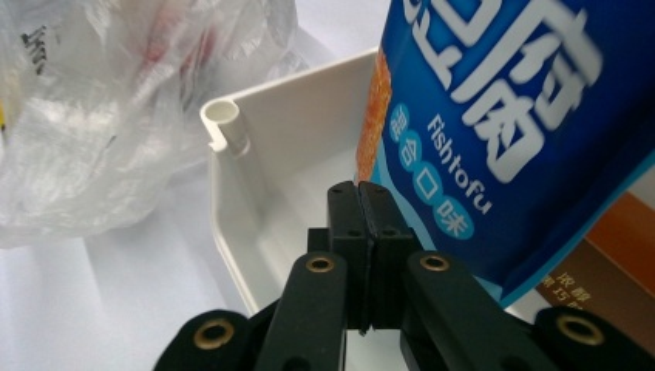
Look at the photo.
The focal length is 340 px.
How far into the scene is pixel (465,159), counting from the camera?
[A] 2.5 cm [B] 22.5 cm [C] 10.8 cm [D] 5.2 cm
C
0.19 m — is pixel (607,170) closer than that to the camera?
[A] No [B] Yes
B
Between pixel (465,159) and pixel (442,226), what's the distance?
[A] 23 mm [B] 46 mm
A
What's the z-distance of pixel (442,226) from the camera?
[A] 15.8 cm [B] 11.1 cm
B
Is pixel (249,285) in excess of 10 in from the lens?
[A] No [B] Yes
A
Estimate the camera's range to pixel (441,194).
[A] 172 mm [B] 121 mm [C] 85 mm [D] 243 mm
B
